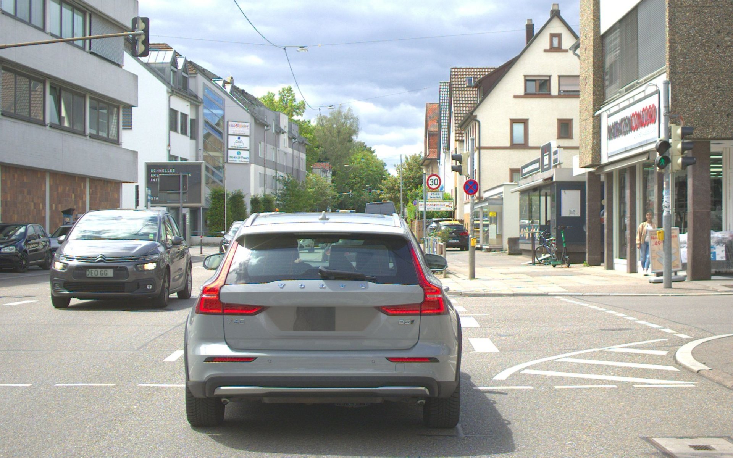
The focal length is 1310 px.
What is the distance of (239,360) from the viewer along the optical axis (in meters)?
7.90

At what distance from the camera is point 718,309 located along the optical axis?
19.7 meters

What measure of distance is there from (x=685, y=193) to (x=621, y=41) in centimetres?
643

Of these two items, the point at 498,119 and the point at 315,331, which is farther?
the point at 498,119

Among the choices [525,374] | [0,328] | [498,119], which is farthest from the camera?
[498,119]

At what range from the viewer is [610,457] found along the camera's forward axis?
8.20 m

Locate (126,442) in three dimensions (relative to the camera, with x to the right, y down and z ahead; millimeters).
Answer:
(-1553, 1420, 8572)

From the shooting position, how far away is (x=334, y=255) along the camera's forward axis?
28.9ft

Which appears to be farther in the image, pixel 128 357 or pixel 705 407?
pixel 128 357

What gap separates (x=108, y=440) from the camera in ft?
28.4

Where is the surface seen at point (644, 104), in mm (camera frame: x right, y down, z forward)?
(6760, -2879, 31540)

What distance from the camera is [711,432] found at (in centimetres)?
899

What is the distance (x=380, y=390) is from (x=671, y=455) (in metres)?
1.94

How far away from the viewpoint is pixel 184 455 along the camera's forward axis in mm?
8143

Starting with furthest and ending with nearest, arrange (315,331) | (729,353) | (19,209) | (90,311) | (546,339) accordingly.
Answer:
(19,209) > (90,311) > (546,339) > (729,353) > (315,331)

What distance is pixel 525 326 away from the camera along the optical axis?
674 inches

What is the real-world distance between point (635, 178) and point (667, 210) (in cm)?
672

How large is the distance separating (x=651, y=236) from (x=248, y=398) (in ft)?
80.2

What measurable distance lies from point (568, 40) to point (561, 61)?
1317 mm

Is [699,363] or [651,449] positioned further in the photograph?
[699,363]

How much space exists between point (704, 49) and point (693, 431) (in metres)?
18.4

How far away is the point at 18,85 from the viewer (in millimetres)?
47539

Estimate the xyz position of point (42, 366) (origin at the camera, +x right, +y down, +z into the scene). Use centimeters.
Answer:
(-313, 137, 1275)
